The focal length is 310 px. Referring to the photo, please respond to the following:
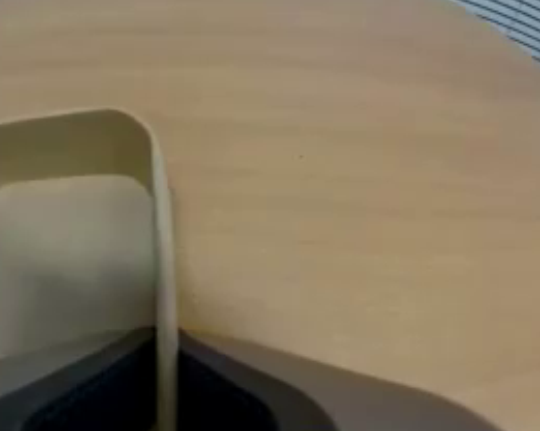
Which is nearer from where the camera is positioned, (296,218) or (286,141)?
(296,218)

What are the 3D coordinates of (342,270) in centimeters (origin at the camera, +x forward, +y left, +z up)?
(15.7, -3.5, -2.6)

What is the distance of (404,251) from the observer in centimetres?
16.8

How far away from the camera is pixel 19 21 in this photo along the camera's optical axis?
0.263 metres

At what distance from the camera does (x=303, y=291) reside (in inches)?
5.85

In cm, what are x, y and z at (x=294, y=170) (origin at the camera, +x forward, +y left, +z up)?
(18.5, -1.5, 2.6)

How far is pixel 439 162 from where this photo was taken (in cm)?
20.7

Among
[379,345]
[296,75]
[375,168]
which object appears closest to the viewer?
[379,345]

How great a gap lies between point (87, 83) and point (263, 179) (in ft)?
0.541

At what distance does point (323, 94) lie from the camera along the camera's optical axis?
0.228 meters

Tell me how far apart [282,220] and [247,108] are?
8.9 cm

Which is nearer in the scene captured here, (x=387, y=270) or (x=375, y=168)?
(x=387, y=270)

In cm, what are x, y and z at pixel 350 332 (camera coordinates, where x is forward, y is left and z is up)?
(14.2, -3.7, -5.1)

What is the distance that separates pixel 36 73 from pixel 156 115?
0.141 meters

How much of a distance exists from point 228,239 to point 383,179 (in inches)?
3.97

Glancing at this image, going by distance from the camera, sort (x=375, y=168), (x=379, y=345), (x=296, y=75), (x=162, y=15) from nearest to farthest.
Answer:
(x=379, y=345) → (x=375, y=168) → (x=296, y=75) → (x=162, y=15)

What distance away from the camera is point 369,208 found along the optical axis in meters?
0.179

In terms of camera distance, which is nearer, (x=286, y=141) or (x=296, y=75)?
(x=286, y=141)

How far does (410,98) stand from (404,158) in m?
0.070

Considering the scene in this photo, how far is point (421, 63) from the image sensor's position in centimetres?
27.6

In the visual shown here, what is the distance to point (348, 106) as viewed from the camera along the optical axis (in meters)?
0.224

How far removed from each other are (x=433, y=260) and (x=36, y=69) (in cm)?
33.7

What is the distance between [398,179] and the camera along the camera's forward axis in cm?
19.4
